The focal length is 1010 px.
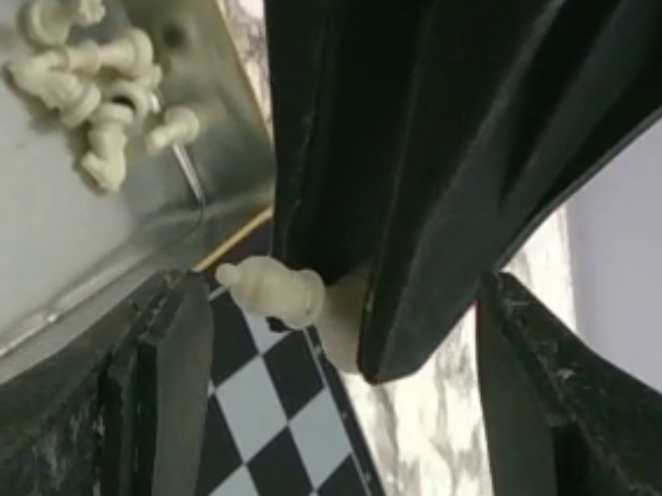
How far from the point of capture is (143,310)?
0.125 m

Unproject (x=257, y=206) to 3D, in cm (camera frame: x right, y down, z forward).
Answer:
(-2.9, -1.7, 40.8)

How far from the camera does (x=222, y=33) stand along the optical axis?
39.0cm

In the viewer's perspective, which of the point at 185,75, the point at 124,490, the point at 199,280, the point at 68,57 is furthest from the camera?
the point at 185,75

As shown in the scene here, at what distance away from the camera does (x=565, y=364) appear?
0.103 meters

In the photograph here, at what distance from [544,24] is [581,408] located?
0.072 meters

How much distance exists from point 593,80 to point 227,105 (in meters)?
0.250

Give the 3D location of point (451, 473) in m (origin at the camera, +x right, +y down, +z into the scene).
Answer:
(0.065, 0.121, 0.555)

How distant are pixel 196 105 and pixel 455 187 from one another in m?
0.266

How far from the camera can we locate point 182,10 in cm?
39.5

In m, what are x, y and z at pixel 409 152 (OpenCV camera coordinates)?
(0.013, -0.015, 0.161)

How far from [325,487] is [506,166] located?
29.6 centimetres

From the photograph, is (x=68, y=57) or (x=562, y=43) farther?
(x=68, y=57)

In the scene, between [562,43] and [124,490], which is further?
[562,43]

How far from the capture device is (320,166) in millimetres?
178

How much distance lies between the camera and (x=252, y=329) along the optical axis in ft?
1.381

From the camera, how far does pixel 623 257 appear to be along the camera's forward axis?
2.395 ft

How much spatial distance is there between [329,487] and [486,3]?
32.6 cm

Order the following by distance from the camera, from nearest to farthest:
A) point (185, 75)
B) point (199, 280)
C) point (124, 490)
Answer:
point (124, 490)
point (199, 280)
point (185, 75)

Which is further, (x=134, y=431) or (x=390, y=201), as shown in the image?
(x=390, y=201)

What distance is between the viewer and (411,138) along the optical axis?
16.0cm

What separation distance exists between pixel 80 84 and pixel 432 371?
27.1cm

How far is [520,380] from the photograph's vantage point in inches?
4.10
